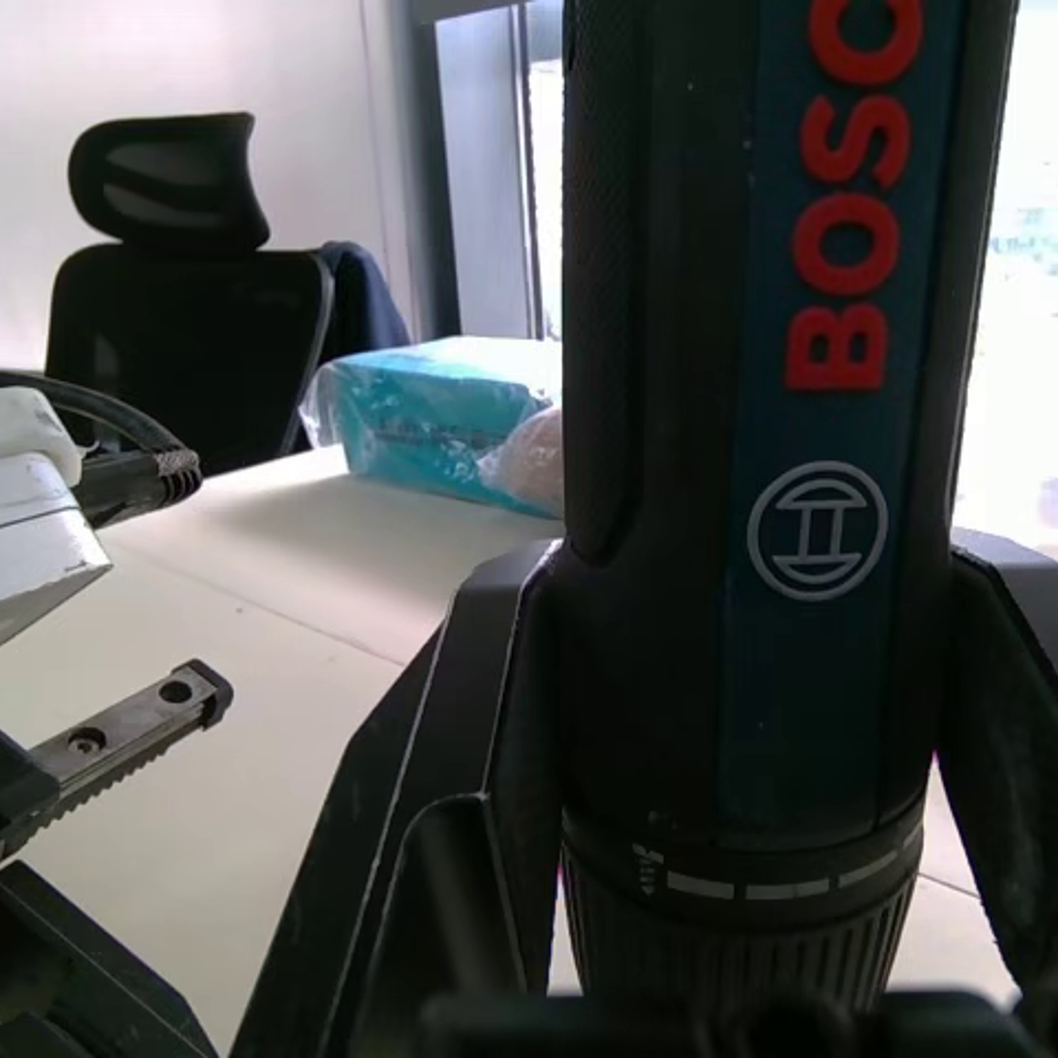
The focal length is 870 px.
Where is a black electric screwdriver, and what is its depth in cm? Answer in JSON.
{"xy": [781, 159], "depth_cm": 6.0}
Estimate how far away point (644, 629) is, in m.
0.072
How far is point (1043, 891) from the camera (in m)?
0.063
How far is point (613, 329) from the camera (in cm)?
6.7
